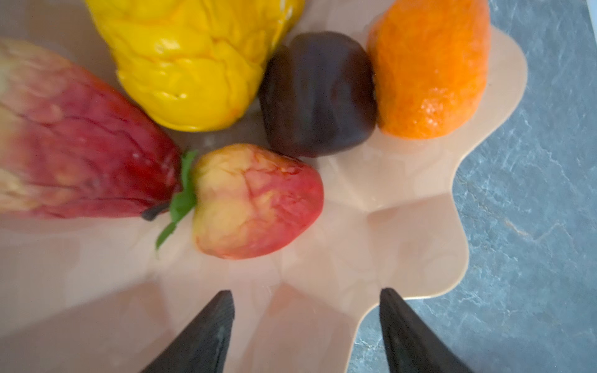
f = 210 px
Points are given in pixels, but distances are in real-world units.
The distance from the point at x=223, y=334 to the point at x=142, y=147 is 7.6 cm.
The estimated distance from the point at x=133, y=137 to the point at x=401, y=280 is 14.1 cm.
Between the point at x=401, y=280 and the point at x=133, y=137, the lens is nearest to the point at x=133, y=137.
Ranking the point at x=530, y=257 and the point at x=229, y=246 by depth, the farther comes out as the point at x=530, y=257.
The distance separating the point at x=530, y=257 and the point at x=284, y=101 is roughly 36.3 cm.
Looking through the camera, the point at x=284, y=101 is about 8.4 cm away.
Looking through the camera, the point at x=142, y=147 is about 7.7 cm away.
